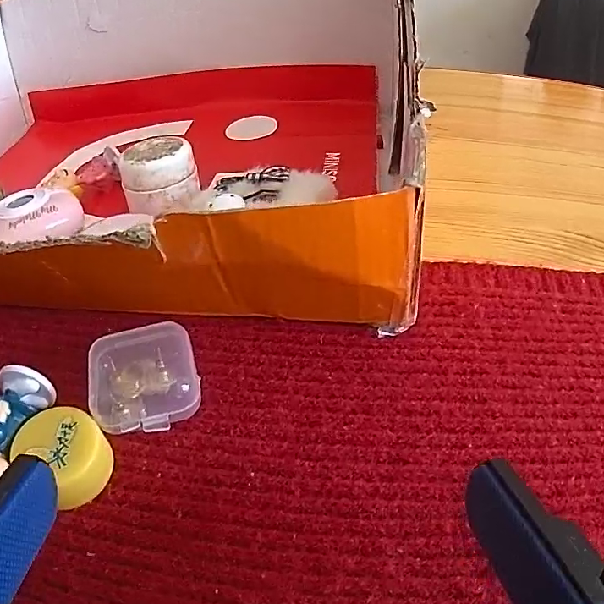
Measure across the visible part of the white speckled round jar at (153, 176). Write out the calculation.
Actual size: about 3.4 cm
Edge pixels: (121, 184), (195, 166)
Size in pixels = sqrt((195 - 121)^2 + (184 - 166)^2) = 76 px
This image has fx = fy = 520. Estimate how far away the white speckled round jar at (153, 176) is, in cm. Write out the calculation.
Depth = focal length * actual size / size in pixels = 520 * 3.4 / 76 = 23.3 cm
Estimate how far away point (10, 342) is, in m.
0.189
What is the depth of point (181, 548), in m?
0.125
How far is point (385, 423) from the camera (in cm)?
14.7
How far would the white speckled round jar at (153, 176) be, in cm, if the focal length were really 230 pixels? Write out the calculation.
Depth = focal length * actual size / size in pixels = 230 * 3.4 / 76 = 10.3 cm
